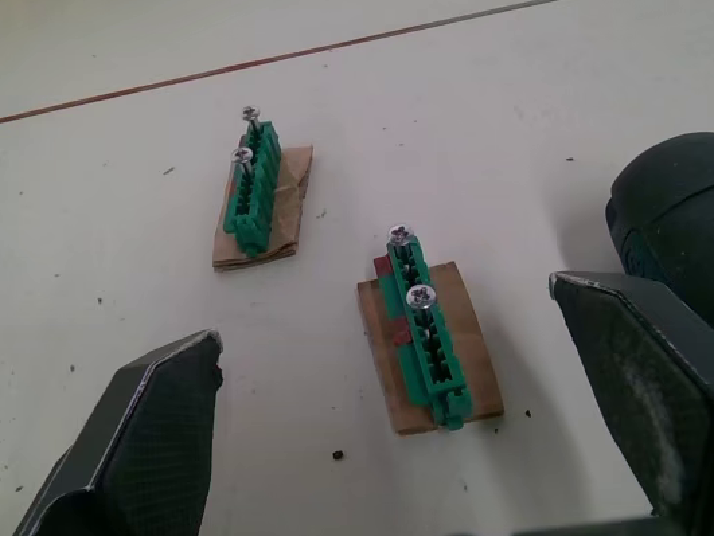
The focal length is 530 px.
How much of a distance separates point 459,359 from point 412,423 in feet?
0.058

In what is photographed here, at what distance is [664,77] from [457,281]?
112 millimetres

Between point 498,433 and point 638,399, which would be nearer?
point 638,399

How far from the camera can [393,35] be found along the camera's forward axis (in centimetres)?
20.7

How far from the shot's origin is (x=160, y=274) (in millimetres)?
147

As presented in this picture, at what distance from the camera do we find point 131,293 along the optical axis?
146mm

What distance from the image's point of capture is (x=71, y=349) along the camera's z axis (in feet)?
0.455

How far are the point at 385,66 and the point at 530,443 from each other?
0.464 ft

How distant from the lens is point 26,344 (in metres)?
0.142

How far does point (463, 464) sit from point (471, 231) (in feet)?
0.204

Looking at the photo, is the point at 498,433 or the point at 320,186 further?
the point at 320,186

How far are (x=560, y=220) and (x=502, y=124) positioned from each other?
0.043 metres

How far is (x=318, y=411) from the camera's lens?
11.8cm

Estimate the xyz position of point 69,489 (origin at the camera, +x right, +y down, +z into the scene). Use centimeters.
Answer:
(-3.3, 2.5, 5.9)

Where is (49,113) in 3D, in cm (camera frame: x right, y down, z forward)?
(-12.2, -6.1, 20.6)

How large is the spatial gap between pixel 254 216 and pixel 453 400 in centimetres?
7.2

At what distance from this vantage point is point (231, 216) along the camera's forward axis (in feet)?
0.474

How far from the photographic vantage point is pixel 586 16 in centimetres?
20.3

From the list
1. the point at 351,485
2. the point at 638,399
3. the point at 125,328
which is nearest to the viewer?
the point at 638,399

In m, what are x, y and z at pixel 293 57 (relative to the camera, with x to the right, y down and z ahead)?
(-0.024, -0.081, 0.204)

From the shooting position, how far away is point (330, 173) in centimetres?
16.2

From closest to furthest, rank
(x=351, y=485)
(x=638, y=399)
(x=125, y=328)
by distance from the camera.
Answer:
(x=638, y=399), (x=351, y=485), (x=125, y=328)

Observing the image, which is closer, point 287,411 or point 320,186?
point 287,411
